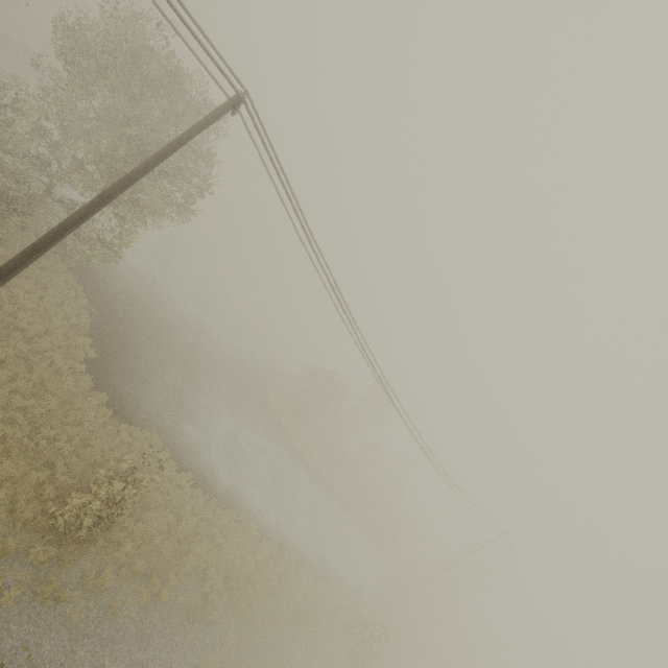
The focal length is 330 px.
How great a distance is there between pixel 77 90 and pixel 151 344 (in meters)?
12.9

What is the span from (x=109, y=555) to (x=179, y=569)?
2974 mm

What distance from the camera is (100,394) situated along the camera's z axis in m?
14.7

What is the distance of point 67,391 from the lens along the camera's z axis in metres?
13.9

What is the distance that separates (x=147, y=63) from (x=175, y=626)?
21.9 metres

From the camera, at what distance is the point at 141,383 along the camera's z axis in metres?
18.1

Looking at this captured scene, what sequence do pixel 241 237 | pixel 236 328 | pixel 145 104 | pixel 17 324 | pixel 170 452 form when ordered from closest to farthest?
1. pixel 17 324
2. pixel 145 104
3. pixel 170 452
4. pixel 236 328
5. pixel 241 237

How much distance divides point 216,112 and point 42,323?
12.6 m

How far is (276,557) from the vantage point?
19.7 meters

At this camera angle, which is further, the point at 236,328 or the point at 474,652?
the point at 474,652

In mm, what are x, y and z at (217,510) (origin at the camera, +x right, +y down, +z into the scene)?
(-6021, 9154, 17281)

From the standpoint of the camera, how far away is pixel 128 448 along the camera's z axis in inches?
567

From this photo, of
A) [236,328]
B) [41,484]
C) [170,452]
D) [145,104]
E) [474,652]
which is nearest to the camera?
[41,484]

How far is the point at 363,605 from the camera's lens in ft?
84.1

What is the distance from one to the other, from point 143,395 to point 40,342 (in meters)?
5.29

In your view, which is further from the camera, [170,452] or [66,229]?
[170,452]

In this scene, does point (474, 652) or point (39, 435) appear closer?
point (39, 435)

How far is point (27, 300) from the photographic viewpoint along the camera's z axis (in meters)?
13.9

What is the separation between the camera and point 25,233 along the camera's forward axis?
14297 millimetres
